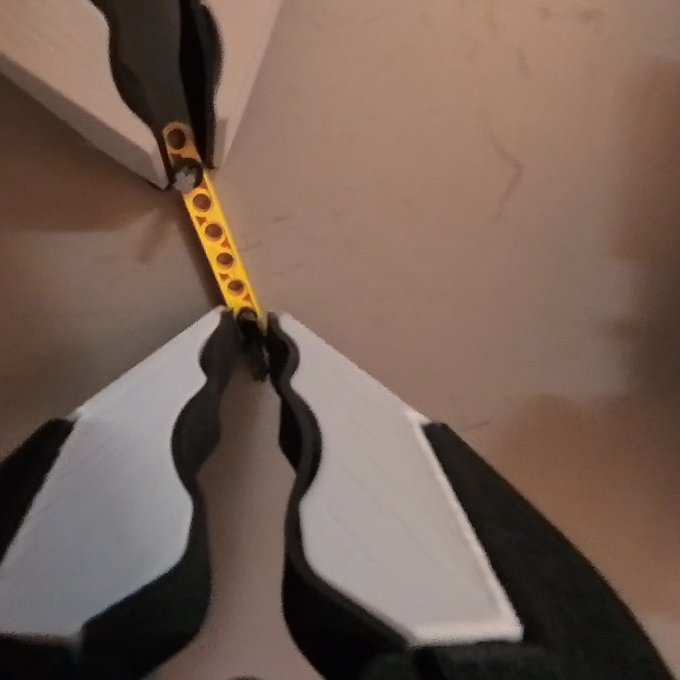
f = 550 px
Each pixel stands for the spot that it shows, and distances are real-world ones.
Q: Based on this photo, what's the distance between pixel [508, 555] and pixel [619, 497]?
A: 152 mm.
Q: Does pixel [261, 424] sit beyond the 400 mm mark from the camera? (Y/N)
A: N.
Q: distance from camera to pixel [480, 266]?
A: 167 mm.
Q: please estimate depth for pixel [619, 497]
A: 207 mm.
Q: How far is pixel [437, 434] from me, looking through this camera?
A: 96 mm.
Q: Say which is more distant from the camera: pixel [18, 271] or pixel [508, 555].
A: Pixel [18, 271].
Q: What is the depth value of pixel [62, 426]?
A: 87 mm.
